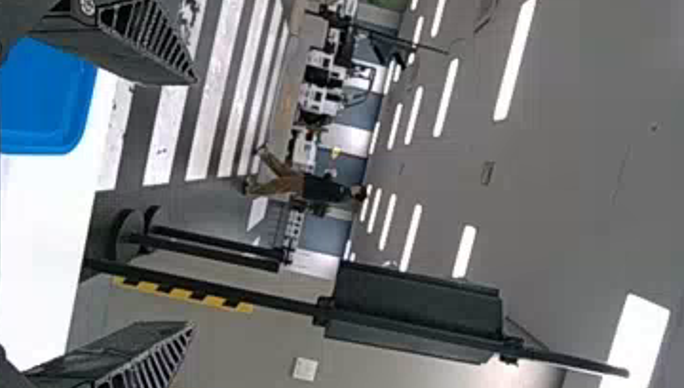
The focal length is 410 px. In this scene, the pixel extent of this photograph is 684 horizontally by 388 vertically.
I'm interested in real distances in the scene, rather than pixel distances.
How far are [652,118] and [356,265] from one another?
187.2cm

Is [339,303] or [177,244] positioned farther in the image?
[177,244]

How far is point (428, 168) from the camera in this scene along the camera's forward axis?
22.315 feet

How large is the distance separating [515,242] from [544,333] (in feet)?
2.864

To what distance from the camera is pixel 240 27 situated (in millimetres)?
3561

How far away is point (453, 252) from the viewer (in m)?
4.787

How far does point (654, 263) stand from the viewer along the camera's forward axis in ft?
6.499

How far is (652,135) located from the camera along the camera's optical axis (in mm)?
2207

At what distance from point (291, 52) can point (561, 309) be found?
17.972 ft

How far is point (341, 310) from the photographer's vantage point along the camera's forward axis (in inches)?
61.88

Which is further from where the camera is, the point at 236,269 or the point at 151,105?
the point at 236,269

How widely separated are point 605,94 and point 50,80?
314.4cm

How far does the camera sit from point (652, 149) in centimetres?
218.4

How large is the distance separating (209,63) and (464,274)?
314.7 cm

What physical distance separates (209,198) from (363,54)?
9.508 meters

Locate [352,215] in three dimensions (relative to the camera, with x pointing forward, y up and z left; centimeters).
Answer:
(1270.0, -68.3, -32.5)

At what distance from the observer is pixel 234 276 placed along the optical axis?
2598 mm

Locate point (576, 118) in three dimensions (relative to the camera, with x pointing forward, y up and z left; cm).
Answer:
(295.2, 54.1, -169.4)

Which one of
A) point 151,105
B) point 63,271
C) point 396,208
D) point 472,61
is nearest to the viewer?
point 63,271

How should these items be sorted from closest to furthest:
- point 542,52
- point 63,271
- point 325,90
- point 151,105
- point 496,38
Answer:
point 63,271 → point 151,105 → point 542,52 → point 496,38 → point 325,90

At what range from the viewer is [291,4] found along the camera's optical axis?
5840 millimetres

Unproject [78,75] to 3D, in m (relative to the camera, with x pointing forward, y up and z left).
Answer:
(0.306, 0.088, 0.195)

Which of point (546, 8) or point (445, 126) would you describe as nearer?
point (546, 8)
